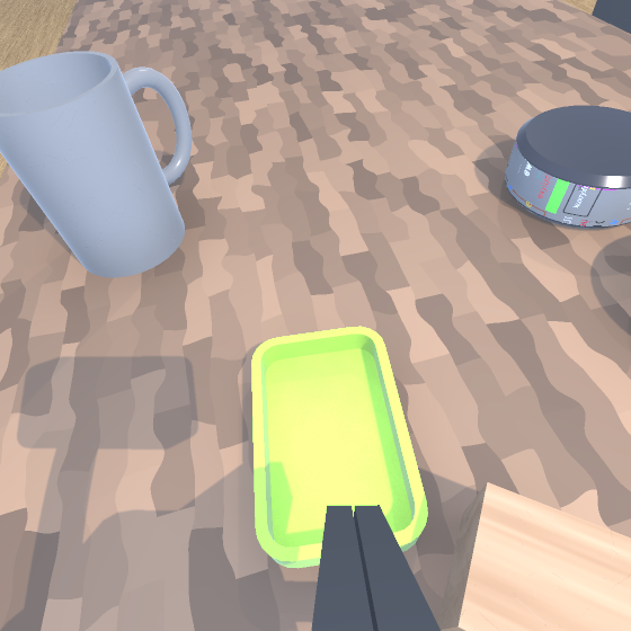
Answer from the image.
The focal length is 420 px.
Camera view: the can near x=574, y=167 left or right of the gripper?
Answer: right
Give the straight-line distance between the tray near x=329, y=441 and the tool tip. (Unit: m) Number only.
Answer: 0.073
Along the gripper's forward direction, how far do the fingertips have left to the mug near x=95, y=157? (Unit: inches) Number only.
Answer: 4.9
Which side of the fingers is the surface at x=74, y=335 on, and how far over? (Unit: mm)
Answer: 138 left
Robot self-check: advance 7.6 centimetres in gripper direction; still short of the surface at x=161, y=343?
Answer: yes
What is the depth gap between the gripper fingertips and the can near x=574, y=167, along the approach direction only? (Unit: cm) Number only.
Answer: 14.9
